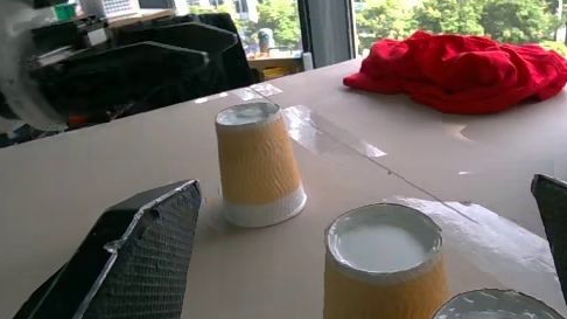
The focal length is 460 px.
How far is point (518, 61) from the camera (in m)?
0.56
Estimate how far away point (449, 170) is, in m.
0.43
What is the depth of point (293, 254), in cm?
33.1
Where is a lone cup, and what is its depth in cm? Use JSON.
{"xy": [258, 163], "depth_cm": 35.5}
